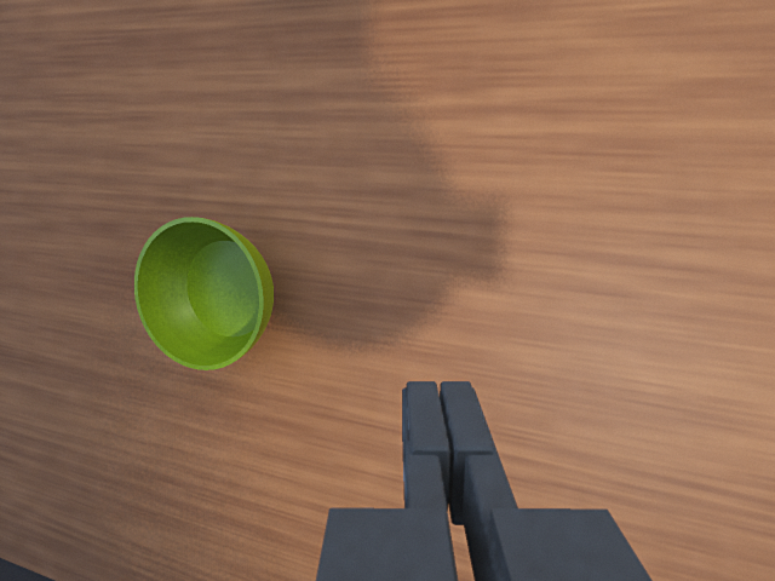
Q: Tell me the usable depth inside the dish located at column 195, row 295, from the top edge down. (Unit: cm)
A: About 2 centimetres
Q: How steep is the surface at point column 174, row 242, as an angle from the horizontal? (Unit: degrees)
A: About 69 degrees
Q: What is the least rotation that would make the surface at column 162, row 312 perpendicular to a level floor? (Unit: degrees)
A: About 19 degrees
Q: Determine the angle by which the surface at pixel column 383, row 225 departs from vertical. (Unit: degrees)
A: About 90 degrees
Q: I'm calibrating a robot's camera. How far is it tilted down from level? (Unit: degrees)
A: About 73 degrees
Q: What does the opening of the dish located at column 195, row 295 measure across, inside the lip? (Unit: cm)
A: About 6 centimetres
